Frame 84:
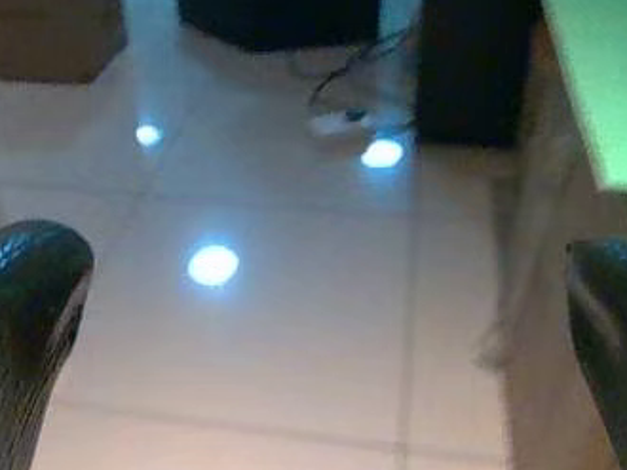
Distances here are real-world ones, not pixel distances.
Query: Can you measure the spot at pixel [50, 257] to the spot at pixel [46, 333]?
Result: 9 mm
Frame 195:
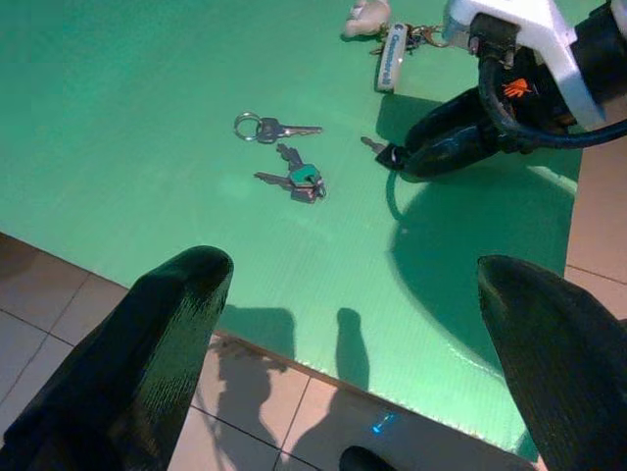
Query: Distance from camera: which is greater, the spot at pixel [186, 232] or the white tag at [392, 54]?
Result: the white tag at [392, 54]
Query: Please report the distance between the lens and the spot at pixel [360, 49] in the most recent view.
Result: 351 mm
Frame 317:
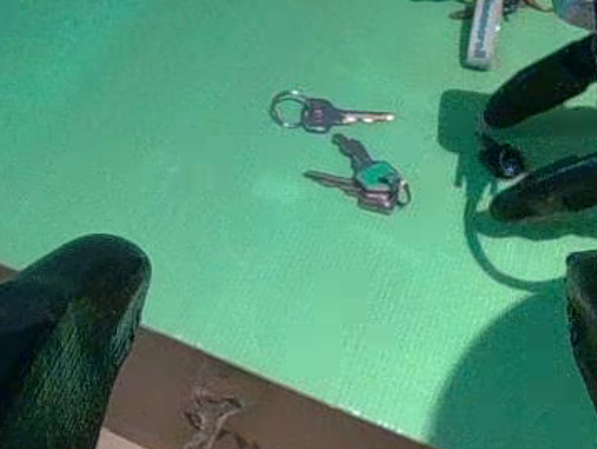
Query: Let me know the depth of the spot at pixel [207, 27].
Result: 420 mm
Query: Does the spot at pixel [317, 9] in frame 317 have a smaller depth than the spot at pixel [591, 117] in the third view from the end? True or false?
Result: true
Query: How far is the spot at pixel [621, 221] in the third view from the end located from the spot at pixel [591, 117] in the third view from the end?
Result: 87 mm
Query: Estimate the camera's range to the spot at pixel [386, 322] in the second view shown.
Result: 248 mm
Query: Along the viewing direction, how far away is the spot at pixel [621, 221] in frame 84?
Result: 598 mm
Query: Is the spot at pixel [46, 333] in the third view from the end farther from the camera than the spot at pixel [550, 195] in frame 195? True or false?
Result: false
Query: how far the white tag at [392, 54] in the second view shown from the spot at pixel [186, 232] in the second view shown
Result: 215 mm
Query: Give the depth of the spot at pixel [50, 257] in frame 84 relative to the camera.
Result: 90 mm
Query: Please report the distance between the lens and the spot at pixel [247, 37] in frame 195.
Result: 360 mm
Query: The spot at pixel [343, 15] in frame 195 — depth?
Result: 372 mm
